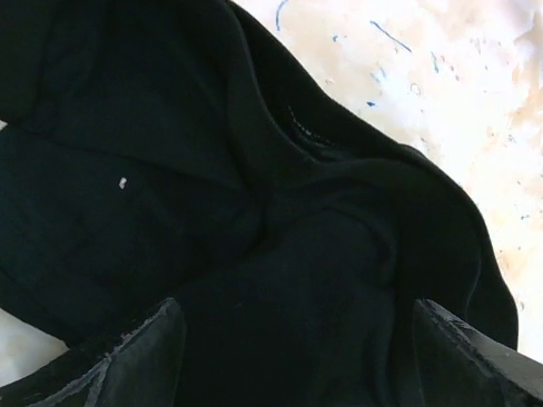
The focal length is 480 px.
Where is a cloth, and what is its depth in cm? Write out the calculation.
Position in the image: (186, 181)
Endpoints: (43, 330), (315, 84)
Apparent size = √((315 − 43)² + (330 − 84)²) = 367 px
Physical size ≈ 12.9 cm
Distance = focal length × physical size ÷ apparent size = 480 × 12.9 ÷ 367 = 16.9 cm
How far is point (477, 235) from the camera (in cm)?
17.7
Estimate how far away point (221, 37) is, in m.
0.166
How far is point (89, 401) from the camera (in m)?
0.084
